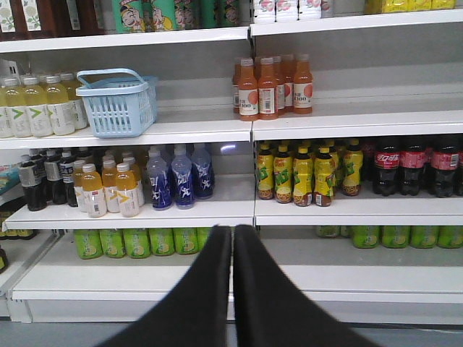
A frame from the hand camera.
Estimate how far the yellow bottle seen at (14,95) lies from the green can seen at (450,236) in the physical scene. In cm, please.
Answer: 157.4 cm
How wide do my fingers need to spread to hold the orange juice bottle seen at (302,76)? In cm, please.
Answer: 6.0 cm
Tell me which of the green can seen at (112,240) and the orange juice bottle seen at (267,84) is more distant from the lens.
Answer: The green can
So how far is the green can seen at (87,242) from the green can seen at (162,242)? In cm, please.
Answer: 29.5 cm
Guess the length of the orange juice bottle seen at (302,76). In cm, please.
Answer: 19.6 cm
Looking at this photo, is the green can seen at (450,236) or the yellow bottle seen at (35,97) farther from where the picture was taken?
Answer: The green can
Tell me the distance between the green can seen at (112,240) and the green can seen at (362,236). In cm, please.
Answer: 96.7 cm
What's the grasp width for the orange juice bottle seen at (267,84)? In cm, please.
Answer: 6.1 cm
